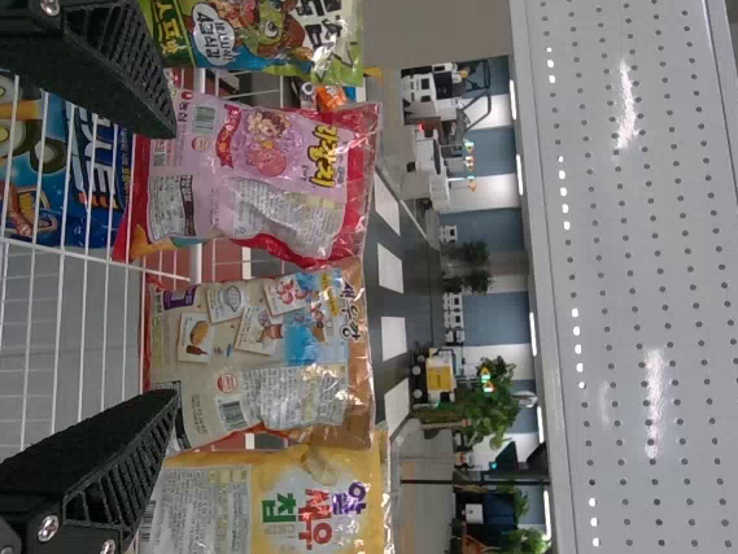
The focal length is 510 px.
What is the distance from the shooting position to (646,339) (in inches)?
16.96

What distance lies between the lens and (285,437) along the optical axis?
0.44 meters

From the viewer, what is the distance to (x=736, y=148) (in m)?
0.43

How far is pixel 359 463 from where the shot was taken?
0.44 m

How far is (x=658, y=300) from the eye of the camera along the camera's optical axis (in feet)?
1.42

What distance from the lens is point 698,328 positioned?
0.42 m

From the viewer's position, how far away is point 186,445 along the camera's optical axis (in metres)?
0.42

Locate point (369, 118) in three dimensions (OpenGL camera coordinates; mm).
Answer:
(0, 155, -494)

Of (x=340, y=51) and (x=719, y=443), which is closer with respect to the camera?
(x=719, y=443)

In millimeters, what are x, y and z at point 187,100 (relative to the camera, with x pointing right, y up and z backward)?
(-155, 151, -433)

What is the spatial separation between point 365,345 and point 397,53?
2.12 meters

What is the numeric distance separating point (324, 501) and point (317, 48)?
420mm

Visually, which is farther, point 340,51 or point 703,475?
point 340,51

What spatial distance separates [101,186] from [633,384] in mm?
508

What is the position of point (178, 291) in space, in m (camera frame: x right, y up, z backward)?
(-0.161, -0.012, -0.434)

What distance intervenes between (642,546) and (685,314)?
0.19m

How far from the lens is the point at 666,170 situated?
0.44 metres

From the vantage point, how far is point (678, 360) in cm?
42.4

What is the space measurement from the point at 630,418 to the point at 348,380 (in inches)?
9.43

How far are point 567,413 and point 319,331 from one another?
0.22m
